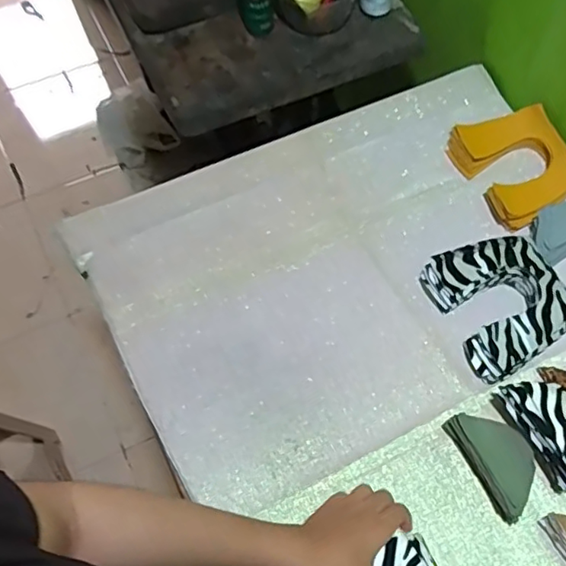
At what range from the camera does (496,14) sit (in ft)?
2.599

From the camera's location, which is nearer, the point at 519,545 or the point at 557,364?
the point at 519,545

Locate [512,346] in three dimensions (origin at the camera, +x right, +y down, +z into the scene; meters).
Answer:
(0.253, 0.071, 0.587)

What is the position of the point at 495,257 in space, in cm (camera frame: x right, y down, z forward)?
(25.1, -2.5, 64.8)

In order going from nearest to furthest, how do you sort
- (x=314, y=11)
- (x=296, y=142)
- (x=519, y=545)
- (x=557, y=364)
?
(x=519, y=545) → (x=557, y=364) → (x=296, y=142) → (x=314, y=11)

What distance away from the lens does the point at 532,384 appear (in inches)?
21.43

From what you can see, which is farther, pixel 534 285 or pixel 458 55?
pixel 458 55

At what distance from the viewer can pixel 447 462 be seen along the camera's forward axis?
0.565m

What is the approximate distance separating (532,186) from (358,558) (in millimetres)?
509

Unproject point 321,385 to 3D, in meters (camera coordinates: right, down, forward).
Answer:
(0.046, 0.120, 0.623)

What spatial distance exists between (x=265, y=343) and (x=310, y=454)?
0.143 meters

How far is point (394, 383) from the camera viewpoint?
615 mm

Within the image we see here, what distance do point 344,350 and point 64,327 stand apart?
107.6cm

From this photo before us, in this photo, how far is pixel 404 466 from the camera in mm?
568

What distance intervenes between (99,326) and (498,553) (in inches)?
48.73

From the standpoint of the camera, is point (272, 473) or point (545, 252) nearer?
point (272, 473)

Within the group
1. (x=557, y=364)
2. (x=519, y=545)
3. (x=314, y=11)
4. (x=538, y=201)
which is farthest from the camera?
(x=314, y=11)

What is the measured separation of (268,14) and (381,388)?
560 millimetres

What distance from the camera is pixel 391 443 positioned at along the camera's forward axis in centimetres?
58.2

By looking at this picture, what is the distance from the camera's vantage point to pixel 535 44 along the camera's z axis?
2.467 ft

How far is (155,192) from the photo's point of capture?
771 mm

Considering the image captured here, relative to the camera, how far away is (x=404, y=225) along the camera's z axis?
0.730 meters

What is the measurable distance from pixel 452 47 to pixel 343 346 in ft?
1.584
